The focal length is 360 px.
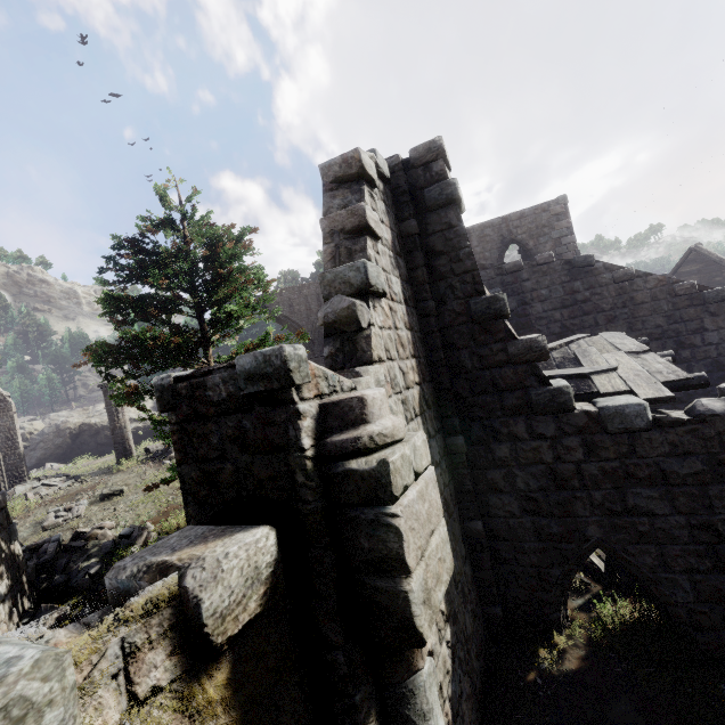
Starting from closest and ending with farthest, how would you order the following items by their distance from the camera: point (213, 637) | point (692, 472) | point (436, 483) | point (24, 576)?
point (213, 637), point (436, 483), point (692, 472), point (24, 576)

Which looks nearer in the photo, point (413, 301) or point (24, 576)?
point (413, 301)

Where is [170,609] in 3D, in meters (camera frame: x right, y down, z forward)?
(-0.93, 1.20, 1.78)

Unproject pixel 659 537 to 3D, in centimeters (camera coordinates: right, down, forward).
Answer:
(489, 287, 600)

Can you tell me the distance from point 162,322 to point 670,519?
12365mm

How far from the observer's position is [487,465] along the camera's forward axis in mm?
7070

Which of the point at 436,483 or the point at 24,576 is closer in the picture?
the point at 436,483

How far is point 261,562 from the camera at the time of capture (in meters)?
2.19

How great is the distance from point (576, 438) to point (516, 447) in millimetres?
997

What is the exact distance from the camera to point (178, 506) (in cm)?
1498

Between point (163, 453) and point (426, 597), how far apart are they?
2289 centimetres

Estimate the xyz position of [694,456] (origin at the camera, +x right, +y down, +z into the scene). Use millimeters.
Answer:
(5243, 1476, 5745)

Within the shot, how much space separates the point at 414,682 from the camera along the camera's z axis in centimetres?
273

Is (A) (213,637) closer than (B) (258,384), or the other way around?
(A) (213,637)

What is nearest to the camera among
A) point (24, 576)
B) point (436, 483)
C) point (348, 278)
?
point (436, 483)

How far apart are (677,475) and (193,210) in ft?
43.7

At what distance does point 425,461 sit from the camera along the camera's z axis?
3121 millimetres

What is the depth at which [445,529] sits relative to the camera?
3.17 m

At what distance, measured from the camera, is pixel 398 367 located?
542 centimetres

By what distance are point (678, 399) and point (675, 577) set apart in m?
9.80

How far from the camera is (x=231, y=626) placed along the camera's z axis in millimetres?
1931

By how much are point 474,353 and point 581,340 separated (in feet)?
20.3

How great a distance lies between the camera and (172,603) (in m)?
1.79
